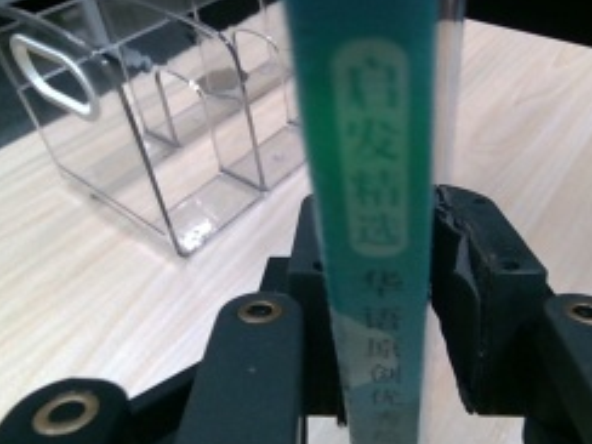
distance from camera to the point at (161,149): 447mm.
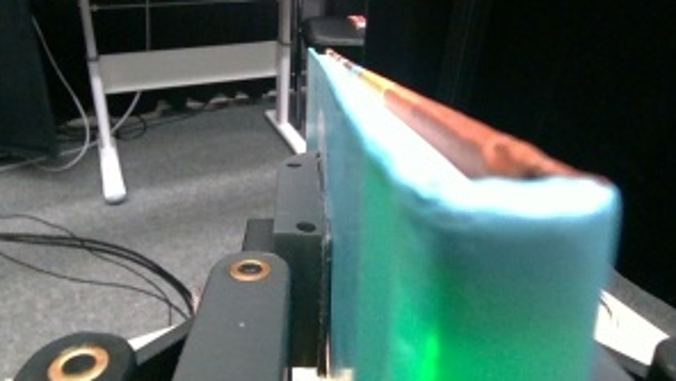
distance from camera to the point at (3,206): 1611mm.
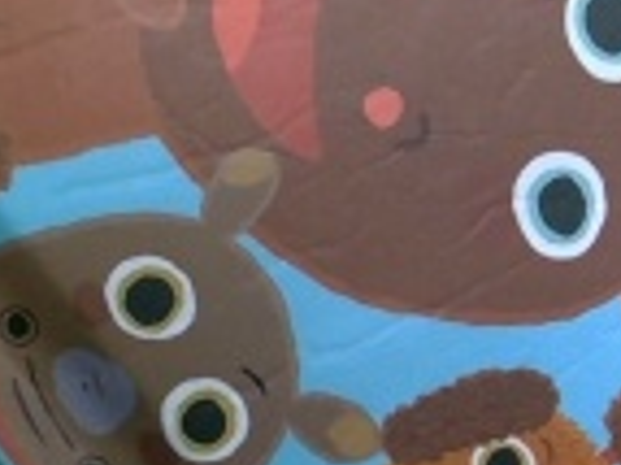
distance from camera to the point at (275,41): 74mm.
